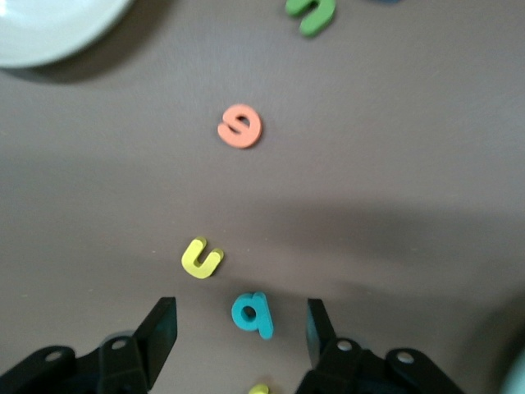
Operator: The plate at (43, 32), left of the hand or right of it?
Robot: The side of the gripper that the plate at (43, 32) is on is the left.
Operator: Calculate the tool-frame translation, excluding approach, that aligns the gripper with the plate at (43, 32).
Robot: In gripper coordinates, pointing the fingers straight at the plate at (43, 32) calls for a shift of 13.2 centimetres to the left and 16.2 centimetres up.
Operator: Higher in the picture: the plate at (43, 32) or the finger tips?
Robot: In the picture, the plate at (43, 32) appears higher than the finger tips.
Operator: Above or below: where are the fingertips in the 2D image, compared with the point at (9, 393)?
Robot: The fingertips appear above the point at (9, 393) in the 2D image.
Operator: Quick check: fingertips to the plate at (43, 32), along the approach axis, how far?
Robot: The approach depth from the fingertips to the plate at (43, 32) is about 6.1 centimetres.
